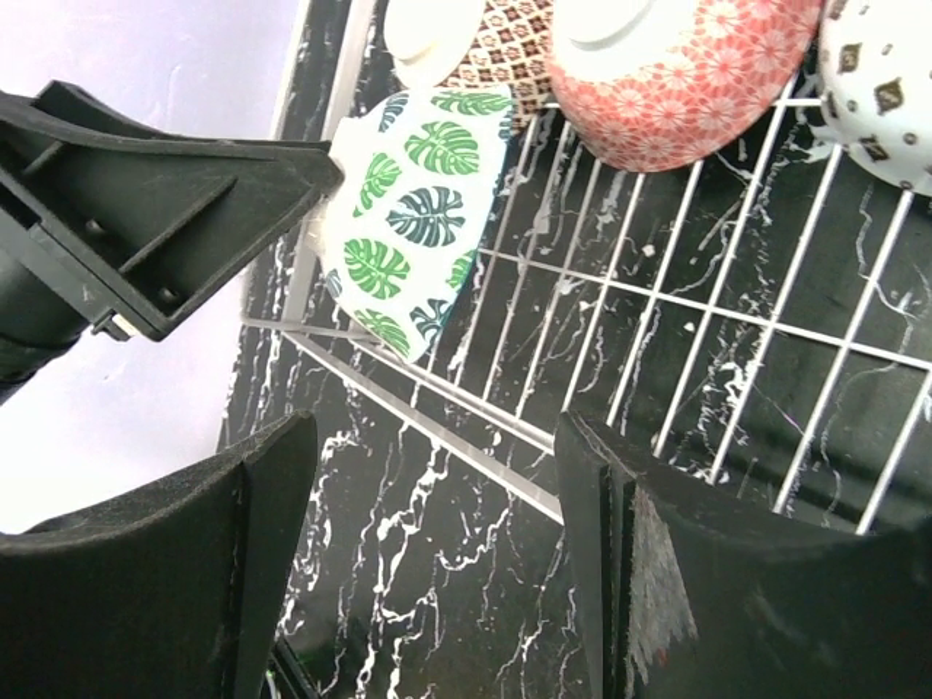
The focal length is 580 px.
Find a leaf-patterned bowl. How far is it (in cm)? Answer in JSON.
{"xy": [396, 236], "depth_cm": 19.5}
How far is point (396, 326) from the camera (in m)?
0.216
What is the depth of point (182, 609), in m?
0.074
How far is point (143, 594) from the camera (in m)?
0.065
